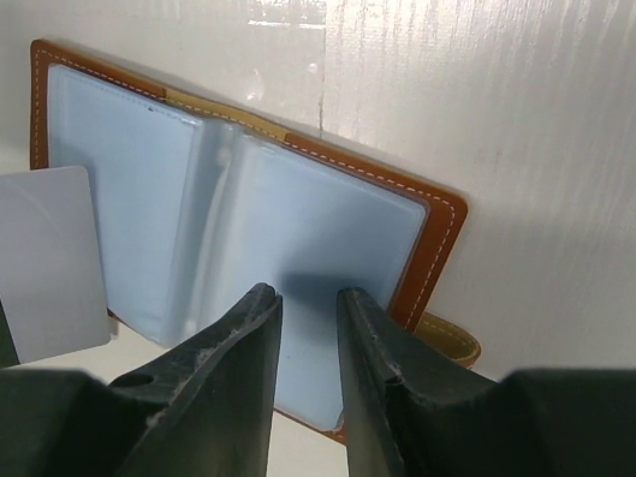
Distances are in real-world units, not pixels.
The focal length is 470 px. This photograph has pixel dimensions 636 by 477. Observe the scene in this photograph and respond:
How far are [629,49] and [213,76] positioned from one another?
0.115 m

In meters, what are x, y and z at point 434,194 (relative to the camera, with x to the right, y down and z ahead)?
(0.034, -0.013, 0.138)

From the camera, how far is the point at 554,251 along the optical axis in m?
0.135

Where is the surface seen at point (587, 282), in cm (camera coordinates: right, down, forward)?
(7.7, 1.3, 13.5)

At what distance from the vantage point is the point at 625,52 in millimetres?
113

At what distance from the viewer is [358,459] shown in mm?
96

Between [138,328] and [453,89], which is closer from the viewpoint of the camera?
[453,89]

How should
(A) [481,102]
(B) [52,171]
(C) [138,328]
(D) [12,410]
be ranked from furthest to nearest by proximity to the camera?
(C) [138,328]
(B) [52,171]
(A) [481,102]
(D) [12,410]

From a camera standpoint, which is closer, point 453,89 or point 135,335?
point 453,89

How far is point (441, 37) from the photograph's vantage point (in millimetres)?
125

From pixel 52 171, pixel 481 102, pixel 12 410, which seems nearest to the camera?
pixel 12 410

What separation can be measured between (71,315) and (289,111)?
0.115m

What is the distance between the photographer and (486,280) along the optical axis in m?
0.144

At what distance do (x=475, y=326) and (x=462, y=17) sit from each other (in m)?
0.091

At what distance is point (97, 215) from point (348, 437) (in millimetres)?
118

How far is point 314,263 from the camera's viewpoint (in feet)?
0.500

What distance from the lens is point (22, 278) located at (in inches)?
6.49

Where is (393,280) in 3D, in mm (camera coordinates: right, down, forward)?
(24, 13, 147)

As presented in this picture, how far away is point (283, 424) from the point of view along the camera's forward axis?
0.194 m

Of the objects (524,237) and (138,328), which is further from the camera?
(138,328)

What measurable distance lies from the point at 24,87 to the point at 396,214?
0.487 ft

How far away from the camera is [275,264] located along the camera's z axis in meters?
0.157

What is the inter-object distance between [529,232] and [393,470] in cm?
9.6
